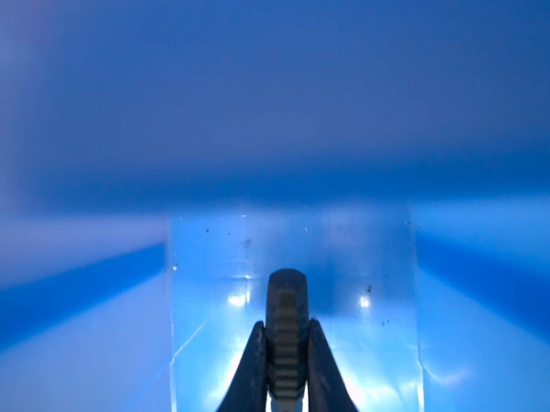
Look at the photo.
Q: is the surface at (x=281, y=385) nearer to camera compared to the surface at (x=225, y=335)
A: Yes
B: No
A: A: Yes
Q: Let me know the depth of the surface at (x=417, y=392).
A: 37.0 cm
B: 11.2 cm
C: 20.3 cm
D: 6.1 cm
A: B: 11.2 cm
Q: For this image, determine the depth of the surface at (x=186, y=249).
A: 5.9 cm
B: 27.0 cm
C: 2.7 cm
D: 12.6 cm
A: D: 12.6 cm
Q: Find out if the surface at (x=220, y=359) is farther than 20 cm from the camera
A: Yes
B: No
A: B: No
